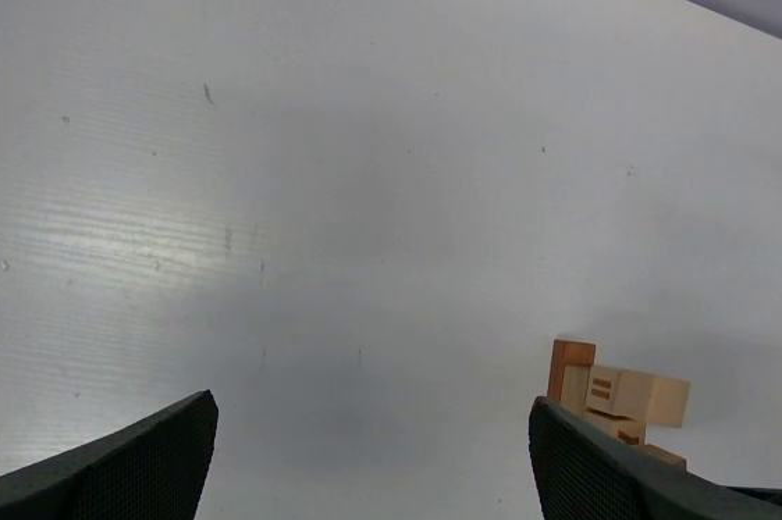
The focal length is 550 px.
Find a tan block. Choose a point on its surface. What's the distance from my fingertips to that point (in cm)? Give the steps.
Where the fingertips would meet: pixel (368, 401), depth ≈ 14.9 cm
Tan block: pixel (644, 396), depth ≈ 33.4 cm
Forward = object depth − fingertip depth = 33.4 − 14.9 = 18.5 cm
Right of the fingertips ≈ 16.3 cm
Down from the fingertips ≈ 1.9 cm
Total distance = √(forward² + right² + down²) = √(18.5² + 16.3² + 1.9²) = 24.7 cm
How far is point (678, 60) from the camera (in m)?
0.44
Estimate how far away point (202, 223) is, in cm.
33.6
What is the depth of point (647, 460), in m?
0.10
